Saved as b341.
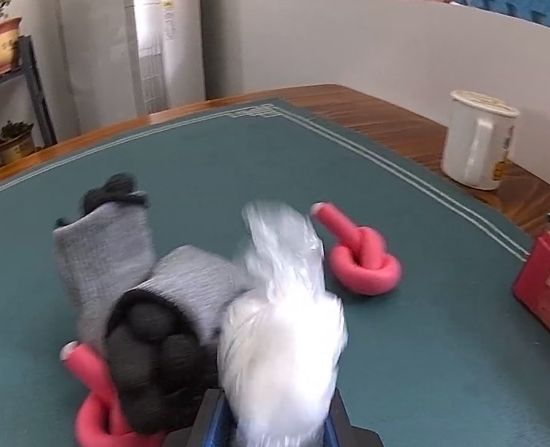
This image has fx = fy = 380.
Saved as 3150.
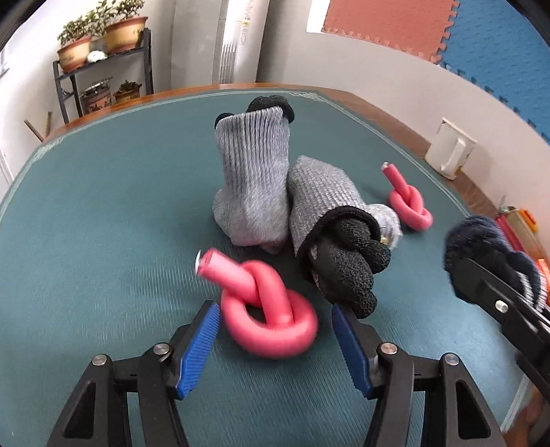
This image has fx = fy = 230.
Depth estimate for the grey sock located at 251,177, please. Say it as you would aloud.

Thirteen centimetres.

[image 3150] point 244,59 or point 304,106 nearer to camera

Point 304,106.

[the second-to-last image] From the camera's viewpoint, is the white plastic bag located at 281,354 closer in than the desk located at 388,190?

Yes.

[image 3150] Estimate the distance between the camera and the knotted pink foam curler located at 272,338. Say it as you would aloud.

Ten centimetres.

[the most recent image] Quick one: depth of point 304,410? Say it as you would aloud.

Nine centimetres.

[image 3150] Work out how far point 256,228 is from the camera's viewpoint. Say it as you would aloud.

Thirteen centimetres.

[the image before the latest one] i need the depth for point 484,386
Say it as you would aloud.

Eighteen centimetres.

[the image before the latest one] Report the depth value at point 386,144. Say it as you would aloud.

Forty-nine centimetres.

